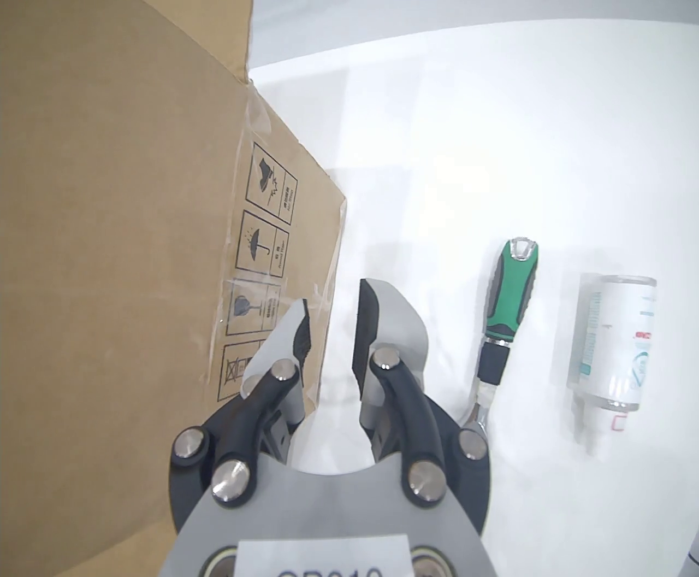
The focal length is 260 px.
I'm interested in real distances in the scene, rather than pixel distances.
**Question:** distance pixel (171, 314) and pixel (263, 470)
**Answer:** 91 mm.

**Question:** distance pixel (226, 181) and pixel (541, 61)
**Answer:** 308 mm.

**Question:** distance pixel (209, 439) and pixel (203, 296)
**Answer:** 84 mm.

